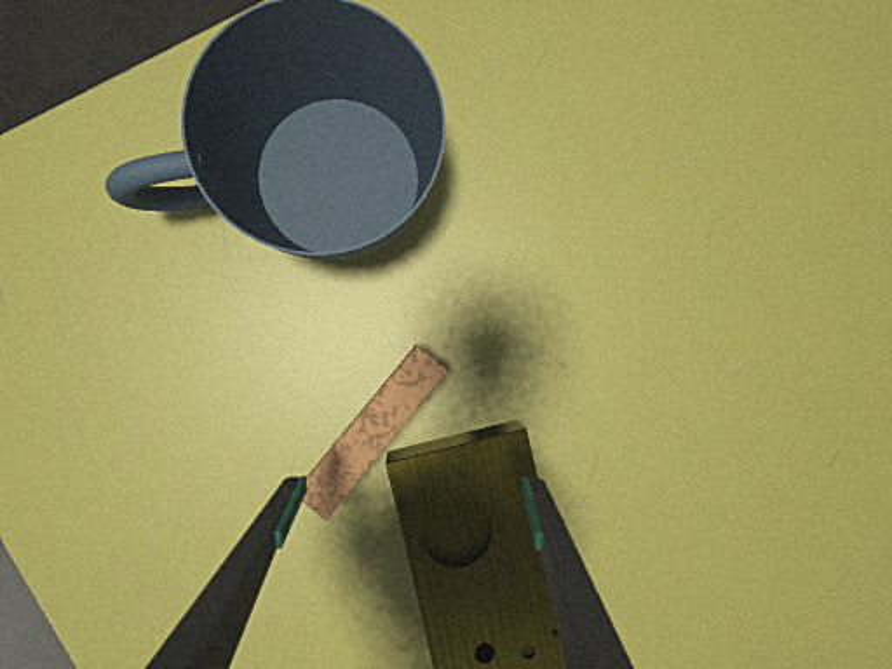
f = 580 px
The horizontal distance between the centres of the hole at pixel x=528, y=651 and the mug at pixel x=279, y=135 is 222 mm.
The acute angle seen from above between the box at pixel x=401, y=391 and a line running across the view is 51 deg.
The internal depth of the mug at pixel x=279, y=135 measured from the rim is 67 mm.
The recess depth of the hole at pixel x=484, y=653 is 11 mm.
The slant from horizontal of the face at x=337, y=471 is 0 deg.
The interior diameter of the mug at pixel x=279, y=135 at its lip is 87 mm.
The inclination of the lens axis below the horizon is 86 deg.
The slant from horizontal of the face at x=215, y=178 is 85 deg.
